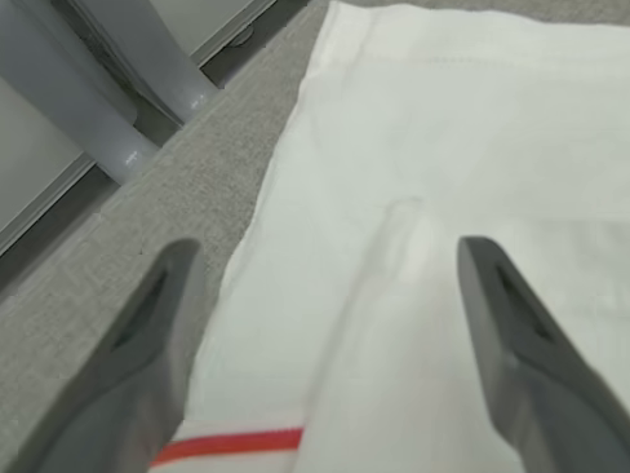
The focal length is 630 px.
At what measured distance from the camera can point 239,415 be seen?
0.136 metres

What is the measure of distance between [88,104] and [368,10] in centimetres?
35.5

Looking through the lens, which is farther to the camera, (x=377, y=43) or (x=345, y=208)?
(x=377, y=43)

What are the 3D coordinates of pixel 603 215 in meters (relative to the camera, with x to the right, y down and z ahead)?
(0.063, -0.005, 0.135)

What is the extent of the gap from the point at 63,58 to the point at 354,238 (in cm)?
38.0

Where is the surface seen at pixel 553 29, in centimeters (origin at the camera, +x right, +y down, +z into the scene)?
(6.2, -5.4, 16.0)

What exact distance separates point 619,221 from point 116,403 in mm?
108

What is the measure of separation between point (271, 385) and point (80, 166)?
41.3cm

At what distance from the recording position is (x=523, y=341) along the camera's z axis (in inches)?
3.21

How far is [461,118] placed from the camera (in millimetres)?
156

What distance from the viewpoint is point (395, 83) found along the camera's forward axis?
16.9cm

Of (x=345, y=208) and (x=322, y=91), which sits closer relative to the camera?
(x=345, y=208)

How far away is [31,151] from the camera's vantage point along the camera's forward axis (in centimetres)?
48.5

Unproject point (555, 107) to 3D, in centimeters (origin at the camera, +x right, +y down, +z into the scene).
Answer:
(5.9, -3.1, 15.0)

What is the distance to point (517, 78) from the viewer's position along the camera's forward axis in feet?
0.516

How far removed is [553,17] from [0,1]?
36.0cm

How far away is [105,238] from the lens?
0.184 metres

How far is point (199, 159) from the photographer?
0.186 meters

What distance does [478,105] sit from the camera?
0.157m

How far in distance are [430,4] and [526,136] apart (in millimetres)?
53
